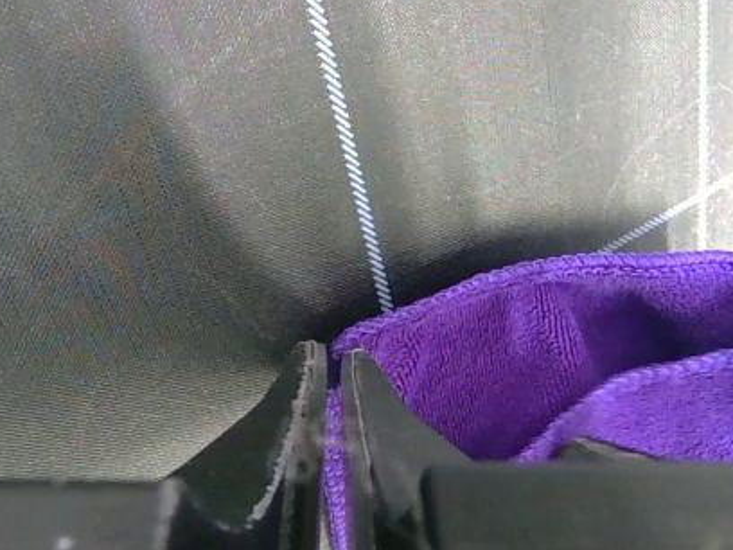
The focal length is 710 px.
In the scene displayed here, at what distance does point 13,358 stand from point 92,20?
58 mm

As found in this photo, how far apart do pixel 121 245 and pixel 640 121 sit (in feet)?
0.439

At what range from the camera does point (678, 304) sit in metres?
0.183

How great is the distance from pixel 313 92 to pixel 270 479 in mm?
81

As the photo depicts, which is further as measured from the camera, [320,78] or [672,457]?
[672,457]

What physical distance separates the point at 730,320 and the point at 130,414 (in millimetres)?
152

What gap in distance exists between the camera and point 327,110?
136mm

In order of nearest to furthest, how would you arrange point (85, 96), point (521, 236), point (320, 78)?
point (85, 96), point (320, 78), point (521, 236)

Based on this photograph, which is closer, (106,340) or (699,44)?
(106,340)

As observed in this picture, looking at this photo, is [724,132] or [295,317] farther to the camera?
[724,132]

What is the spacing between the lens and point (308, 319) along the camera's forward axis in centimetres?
15.0

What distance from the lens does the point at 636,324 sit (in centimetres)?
18.5

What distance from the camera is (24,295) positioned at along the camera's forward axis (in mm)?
118

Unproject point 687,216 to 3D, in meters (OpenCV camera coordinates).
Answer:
(0.094, -0.017, 0.208)

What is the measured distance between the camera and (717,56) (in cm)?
19.2

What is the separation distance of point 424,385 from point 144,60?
0.303 ft

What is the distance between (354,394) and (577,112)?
0.099 m

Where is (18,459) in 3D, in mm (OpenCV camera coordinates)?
(-63, 34, 126)

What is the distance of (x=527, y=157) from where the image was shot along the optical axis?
0.549 ft

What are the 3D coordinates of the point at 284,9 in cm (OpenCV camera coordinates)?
(-1.5, -4.8, 12.6)

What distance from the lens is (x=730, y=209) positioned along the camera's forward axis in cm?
21.8

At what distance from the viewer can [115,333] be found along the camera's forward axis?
12.8cm

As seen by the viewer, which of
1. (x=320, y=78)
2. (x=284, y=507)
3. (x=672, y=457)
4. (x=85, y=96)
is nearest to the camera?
(x=284, y=507)
